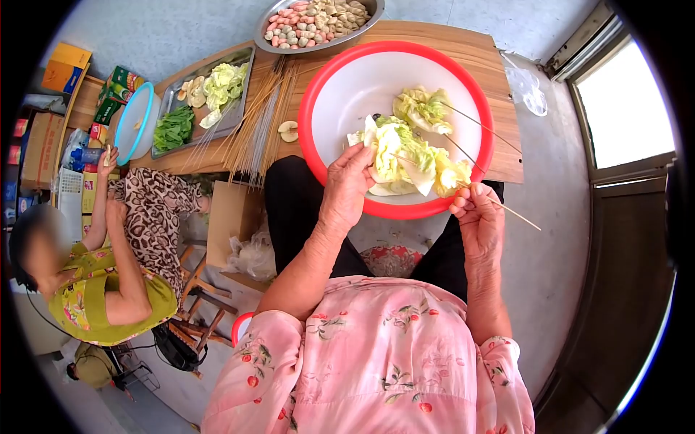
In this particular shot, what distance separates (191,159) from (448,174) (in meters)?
0.636

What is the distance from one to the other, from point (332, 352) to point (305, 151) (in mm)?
327

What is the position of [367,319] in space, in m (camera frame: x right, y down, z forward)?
(0.032, 0.139, 0.273)

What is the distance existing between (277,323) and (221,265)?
57.7 centimetres

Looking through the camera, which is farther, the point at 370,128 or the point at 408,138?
the point at 408,138

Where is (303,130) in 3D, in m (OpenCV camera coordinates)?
(-0.074, -0.160, 0.391)

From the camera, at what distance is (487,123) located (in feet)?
1.066

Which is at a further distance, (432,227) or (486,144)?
(432,227)

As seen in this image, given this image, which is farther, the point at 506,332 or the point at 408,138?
the point at 408,138

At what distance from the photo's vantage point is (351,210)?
312 mm

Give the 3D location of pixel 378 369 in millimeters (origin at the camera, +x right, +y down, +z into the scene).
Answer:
(38, 168, 199)

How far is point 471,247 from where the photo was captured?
28.6cm

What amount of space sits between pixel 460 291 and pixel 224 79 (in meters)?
0.830

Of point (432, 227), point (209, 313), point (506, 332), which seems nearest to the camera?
point (506, 332)

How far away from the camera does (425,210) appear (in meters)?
0.364

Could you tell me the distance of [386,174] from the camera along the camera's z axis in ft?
1.058

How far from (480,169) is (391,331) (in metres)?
0.299

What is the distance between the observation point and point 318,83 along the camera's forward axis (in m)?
0.388

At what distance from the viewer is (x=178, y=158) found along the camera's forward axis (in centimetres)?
63.7

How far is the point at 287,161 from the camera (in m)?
0.401

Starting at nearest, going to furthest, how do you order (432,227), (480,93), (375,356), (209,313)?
(375,356)
(480,93)
(432,227)
(209,313)

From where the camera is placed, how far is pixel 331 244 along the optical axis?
12.34 inches

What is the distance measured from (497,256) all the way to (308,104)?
1.373 ft
